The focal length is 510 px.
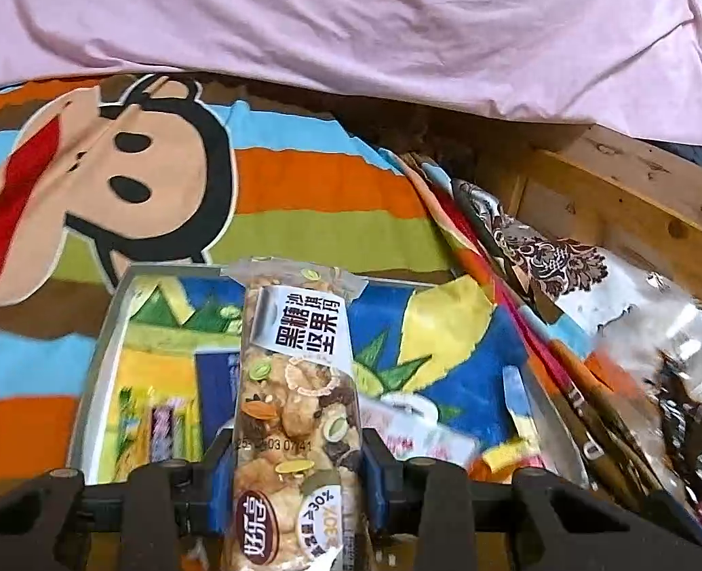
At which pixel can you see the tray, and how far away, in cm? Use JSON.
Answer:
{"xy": [93, 384], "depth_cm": 31.8}

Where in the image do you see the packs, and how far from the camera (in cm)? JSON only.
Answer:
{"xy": [157, 426], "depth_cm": 32.1}

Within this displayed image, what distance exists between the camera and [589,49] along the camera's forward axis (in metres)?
0.657

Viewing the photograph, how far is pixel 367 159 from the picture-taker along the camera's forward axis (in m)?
0.646

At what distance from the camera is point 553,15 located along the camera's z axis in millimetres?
641

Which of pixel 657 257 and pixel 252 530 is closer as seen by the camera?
pixel 252 530

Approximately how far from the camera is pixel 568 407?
1.362ft

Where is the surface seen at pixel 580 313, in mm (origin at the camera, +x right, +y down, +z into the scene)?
(266, 28, 537)

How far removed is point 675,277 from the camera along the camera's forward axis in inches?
21.13

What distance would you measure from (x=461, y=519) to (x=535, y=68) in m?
0.748

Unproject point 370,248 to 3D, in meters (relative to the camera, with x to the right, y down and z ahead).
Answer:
(0.022, -0.040, 0.551)

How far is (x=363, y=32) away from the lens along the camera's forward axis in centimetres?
63.2

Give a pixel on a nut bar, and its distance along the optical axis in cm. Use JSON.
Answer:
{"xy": [294, 419], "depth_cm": 13.3}

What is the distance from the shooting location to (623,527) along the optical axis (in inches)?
2.76

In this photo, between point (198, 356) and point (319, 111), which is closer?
point (198, 356)

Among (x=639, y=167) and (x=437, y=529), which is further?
(x=639, y=167)

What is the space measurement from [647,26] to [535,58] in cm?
23.5

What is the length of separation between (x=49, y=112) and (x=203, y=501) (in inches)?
21.63

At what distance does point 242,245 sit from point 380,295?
149 millimetres

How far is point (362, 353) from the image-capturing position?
17.74 inches
